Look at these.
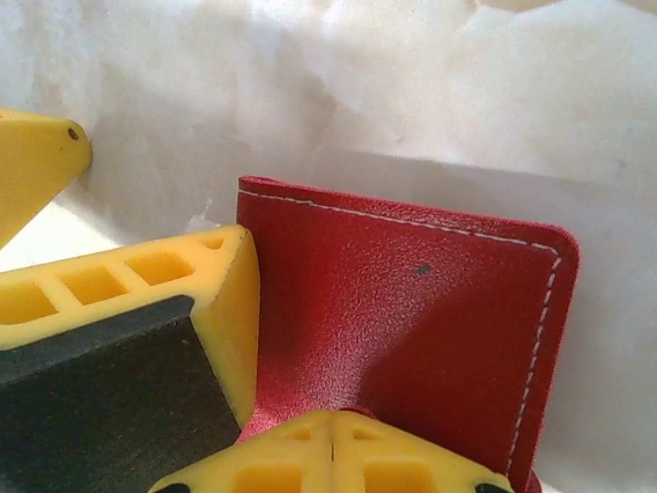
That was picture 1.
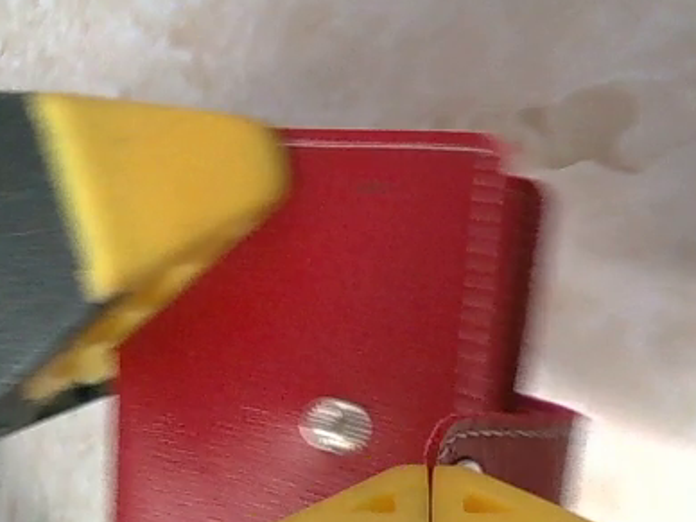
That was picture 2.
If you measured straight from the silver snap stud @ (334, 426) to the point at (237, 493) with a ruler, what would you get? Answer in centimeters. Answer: 2 centimeters
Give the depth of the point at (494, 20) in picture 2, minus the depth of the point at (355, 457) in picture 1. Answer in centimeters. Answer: 17 centimeters
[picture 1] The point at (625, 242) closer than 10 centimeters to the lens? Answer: Yes
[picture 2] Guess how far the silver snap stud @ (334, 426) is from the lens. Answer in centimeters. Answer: 12 centimeters
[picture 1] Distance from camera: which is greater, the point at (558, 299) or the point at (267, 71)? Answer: The point at (267, 71)
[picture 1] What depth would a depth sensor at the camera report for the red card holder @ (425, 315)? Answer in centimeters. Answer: 8 centimeters
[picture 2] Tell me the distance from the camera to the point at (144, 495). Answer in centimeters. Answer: 14 centimeters
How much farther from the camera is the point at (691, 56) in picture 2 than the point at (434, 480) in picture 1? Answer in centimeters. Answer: 13 centimeters
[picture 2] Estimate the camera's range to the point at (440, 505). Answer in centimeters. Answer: 8 centimeters
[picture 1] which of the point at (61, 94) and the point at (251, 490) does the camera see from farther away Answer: The point at (61, 94)
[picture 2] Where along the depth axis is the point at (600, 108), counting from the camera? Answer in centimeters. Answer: 21 centimeters
